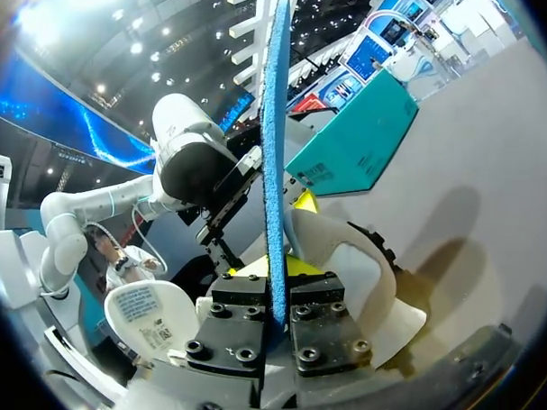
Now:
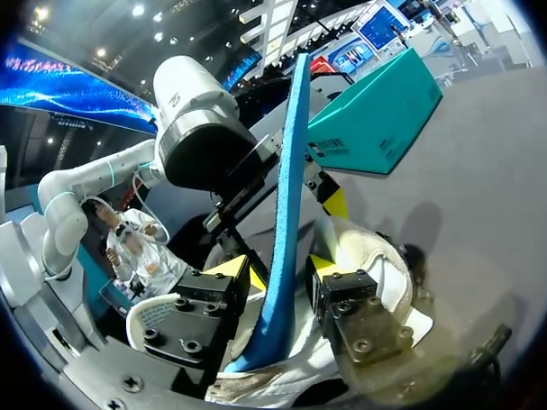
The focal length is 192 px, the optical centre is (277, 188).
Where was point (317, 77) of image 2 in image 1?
[309, 113]
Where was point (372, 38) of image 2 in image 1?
[359, 69]
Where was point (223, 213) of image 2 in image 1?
[212, 225]
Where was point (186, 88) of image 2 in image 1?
[180, 120]
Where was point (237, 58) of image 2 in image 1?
[231, 99]
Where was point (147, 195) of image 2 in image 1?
[147, 232]
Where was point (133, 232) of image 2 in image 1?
[133, 268]
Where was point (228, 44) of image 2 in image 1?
[222, 86]
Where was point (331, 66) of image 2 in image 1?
[321, 102]
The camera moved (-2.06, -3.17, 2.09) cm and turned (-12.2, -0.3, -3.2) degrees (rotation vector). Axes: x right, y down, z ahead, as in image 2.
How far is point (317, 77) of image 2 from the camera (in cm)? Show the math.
Same point in image 1: (309, 113)
Lens distortion: too large to triangulate
Depth ≈ 244.3 cm
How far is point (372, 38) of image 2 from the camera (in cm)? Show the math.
Same point in image 1: (359, 69)
Lens distortion: too large to triangulate
Depth ≈ 452.2 cm
